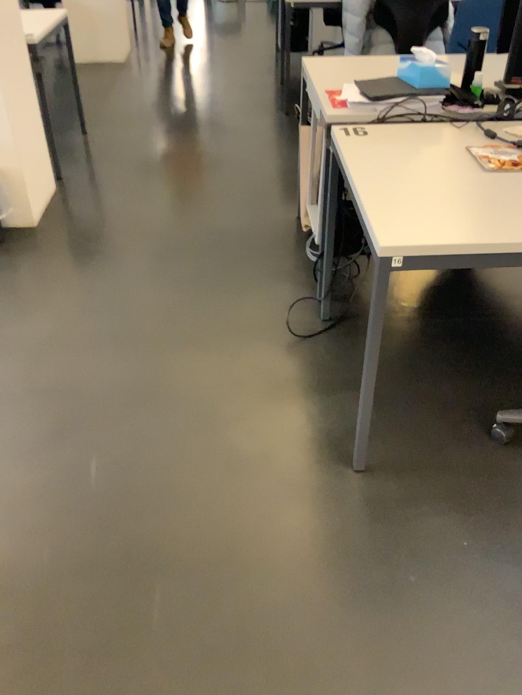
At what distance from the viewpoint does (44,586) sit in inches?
61.1

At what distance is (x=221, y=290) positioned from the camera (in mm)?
2637

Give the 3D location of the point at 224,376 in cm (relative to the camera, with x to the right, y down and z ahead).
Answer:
(-13, 10, 219)

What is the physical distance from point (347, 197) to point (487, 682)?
1184mm

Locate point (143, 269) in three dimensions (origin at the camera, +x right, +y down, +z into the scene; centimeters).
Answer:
(-51, -34, 278)

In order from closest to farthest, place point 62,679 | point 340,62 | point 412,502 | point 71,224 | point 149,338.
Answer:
1. point 62,679
2. point 412,502
3. point 149,338
4. point 340,62
5. point 71,224

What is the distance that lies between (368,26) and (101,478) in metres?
3.33

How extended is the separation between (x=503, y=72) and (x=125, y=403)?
1528 millimetres

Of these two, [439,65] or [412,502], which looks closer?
[412,502]

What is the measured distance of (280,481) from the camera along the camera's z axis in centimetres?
182

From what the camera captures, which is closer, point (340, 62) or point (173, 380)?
point (173, 380)

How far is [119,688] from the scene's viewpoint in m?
1.37

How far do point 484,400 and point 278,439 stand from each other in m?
0.69

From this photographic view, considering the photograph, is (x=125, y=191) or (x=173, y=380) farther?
(x=125, y=191)

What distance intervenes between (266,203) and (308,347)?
1.25 m

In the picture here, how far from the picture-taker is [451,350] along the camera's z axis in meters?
2.29

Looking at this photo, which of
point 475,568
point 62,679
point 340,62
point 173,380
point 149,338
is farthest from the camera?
point 340,62

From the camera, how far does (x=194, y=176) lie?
3.59 m

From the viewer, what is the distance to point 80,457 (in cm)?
189

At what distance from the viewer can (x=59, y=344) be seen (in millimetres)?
2346

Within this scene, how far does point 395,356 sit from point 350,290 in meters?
0.40

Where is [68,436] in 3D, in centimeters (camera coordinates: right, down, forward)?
(-59, 27, 196)

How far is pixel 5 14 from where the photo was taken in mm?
2848
